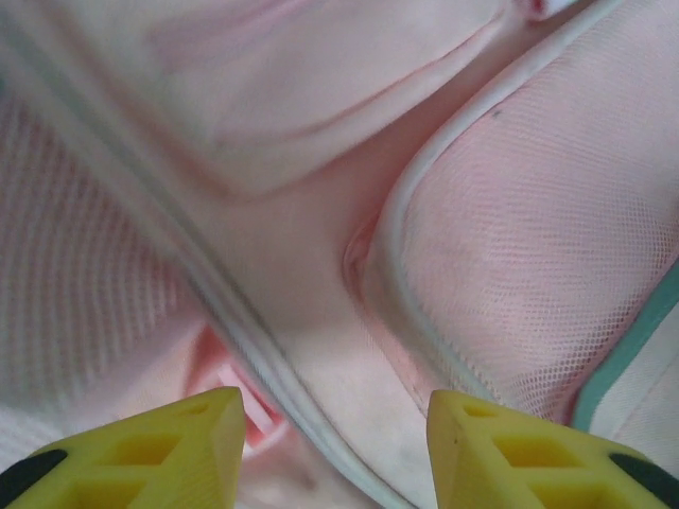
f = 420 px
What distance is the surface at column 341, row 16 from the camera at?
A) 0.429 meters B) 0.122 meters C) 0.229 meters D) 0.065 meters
B) 0.122 meters
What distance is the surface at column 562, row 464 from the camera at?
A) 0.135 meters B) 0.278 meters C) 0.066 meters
C) 0.066 meters
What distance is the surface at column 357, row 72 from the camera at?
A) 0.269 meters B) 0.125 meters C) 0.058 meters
B) 0.125 meters
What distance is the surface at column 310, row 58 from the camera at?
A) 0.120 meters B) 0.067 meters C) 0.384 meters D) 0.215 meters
A) 0.120 meters
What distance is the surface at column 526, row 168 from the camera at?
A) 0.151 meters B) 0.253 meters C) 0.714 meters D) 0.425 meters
A) 0.151 meters
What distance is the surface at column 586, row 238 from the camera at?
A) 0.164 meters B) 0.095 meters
A) 0.164 meters
